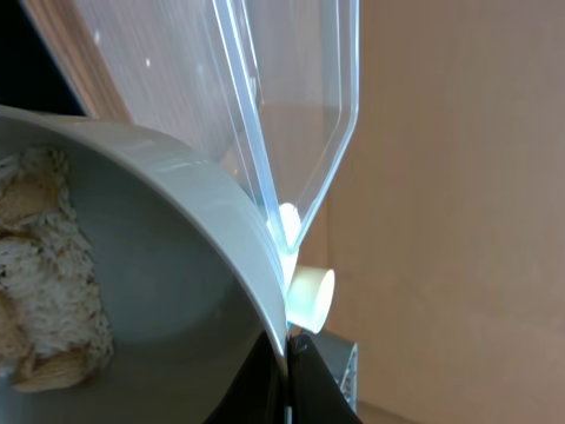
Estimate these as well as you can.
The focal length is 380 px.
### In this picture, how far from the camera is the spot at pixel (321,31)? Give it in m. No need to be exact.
0.32 m

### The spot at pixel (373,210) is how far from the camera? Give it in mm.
694 mm

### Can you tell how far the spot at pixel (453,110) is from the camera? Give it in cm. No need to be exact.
51 cm

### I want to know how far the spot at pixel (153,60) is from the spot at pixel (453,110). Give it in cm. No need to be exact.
41 cm

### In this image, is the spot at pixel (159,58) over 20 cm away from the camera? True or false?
true

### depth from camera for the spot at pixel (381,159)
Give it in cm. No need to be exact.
61 cm

